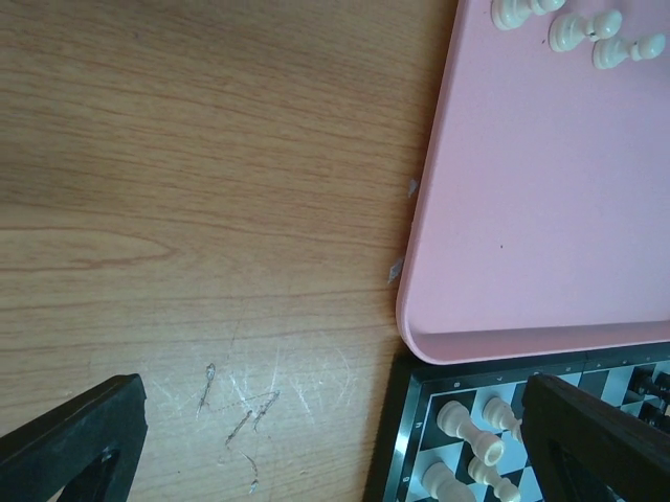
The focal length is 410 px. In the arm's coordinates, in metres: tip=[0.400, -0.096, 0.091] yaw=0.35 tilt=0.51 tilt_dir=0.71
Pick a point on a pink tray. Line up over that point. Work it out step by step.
Pink tray: at (538, 253)
Where the gripper would land: (243, 295)
Error right in the image ≈ 0.169 m
Error up in the image ≈ -0.002 m
Image right, in the arm's axes = (cos(yaw), sin(yaw)) = (cos(0.35), sin(0.35)) = (0.939, 0.343)
Image up, in the arm's axes = (-sin(yaw), cos(yaw)) = (-0.343, 0.939)
Move = error right × image right + error up × image up = 0.169 × (0.939, 0.343) + (-0.002) × (-0.343, 0.939) = (0.159, 0.056) m
Goal = tip + move = (0.400, -0.096) + (0.159, 0.056) = (0.559, -0.040) m
Distance to move = √(0.159² + 0.056²) = 0.169 m
Lined up before the move (within 0.02 m)? 0.169 ≥ 0.02, so no
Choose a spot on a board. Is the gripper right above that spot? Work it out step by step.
Board: at (412, 443)
Where the gripper would land: (243, 295)
Error right in the image ≈ 0.077 m
Error up in the image ≈ -0.088 m
Image right, in the arm's axes = (cos(yaw), sin(yaw)) = (cos(0.35), sin(0.35)) = (0.939, 0.343)
Image up, in the arm's axes = (-sin(yaw), cos(yaw)) = (-0.343, 0.939)
Move = error right × image right + error up × image up = 0.077 × (0.939, 0.343) + (-0.088) × (-0.343, 0.939) = (0.102, -0.056) m
Goal = tip + move = (0.400, -0.096) + (0.102, -0.056) = (0.502, -0.152) m
Distance to move = √(0.102² + (-0.056)²) = 0.116 m
Lined up (within 0.02 m)? 0.116 ≥ 0.02, so no
